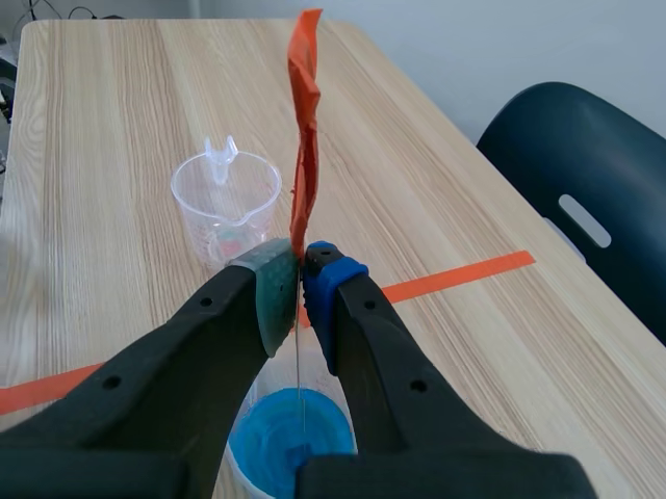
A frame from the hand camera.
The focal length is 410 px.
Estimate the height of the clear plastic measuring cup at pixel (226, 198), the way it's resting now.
About 0.089 m.
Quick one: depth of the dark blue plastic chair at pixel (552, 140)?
About 0.658 m.
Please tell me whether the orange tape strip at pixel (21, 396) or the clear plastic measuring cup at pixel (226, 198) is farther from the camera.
The clear plastic measuring cup.
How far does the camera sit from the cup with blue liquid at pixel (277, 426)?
About 0.298 m.
